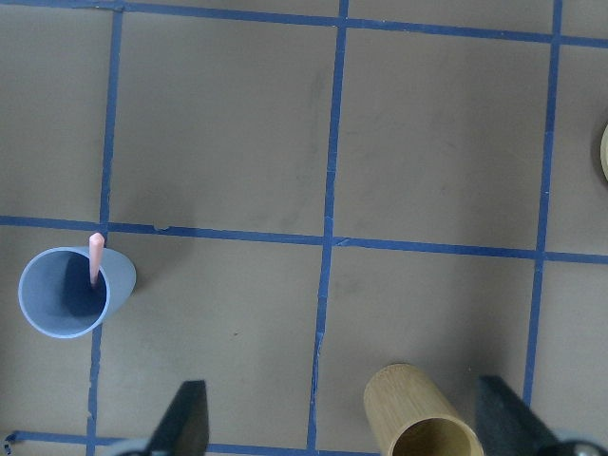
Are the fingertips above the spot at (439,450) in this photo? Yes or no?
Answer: yes
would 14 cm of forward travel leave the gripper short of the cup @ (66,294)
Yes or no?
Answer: yes
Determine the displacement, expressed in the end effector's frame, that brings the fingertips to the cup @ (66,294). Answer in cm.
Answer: left 25.1 cm / down 4.0 cm / forward 27.6 cm
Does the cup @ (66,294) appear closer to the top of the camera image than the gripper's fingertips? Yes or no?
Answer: yes
